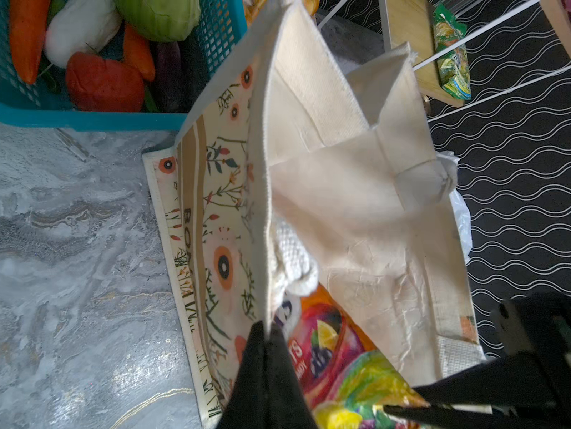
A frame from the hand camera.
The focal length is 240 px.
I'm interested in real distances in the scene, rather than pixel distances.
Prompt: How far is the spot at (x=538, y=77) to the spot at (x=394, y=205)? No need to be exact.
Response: 0.61 m

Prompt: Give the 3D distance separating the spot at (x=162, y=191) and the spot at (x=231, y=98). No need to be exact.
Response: 0.25 m

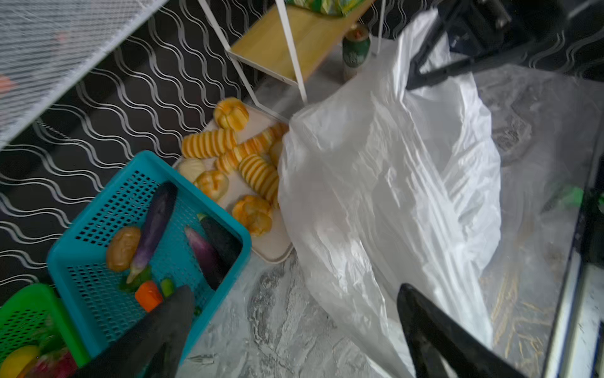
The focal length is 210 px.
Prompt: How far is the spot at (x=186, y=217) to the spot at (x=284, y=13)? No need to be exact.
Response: 0.43 m

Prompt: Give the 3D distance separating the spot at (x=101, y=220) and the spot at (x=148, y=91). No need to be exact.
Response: 0.27 m

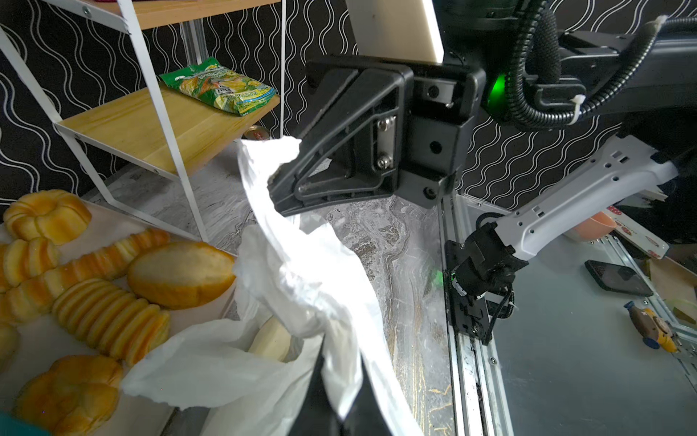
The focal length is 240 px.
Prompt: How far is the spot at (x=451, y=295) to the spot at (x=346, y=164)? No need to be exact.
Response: 0.45 m

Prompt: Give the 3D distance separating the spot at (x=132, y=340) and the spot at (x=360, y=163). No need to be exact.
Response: 0.37 m

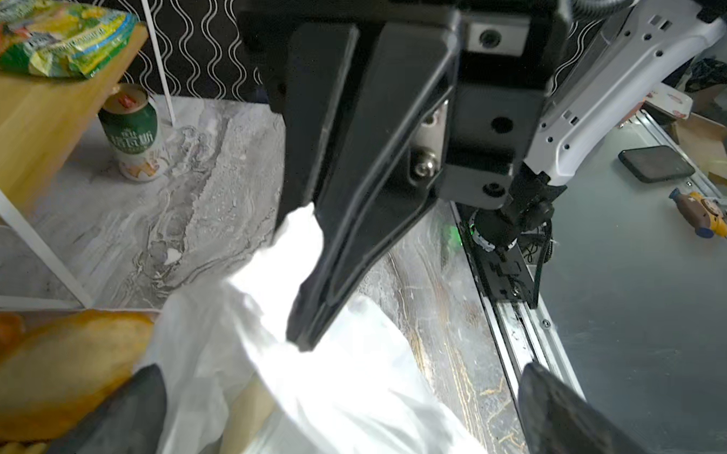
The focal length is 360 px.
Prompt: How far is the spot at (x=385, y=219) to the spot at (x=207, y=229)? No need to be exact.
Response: 0.41 m

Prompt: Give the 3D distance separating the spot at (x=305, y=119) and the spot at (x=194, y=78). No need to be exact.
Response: 0.66 m

